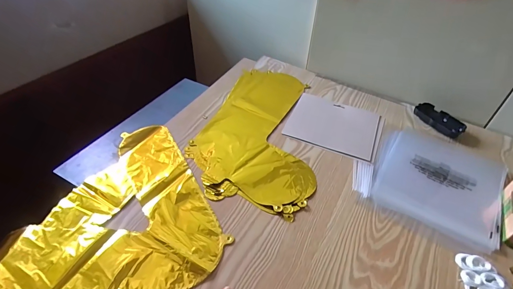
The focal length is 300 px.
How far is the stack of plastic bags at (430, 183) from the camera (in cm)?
57.3
